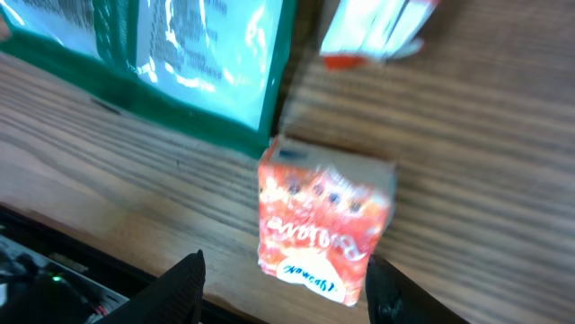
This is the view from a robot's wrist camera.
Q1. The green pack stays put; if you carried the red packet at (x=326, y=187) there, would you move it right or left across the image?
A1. Left.

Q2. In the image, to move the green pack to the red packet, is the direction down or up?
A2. Down.

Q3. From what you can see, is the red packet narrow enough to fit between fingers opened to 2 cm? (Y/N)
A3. N.

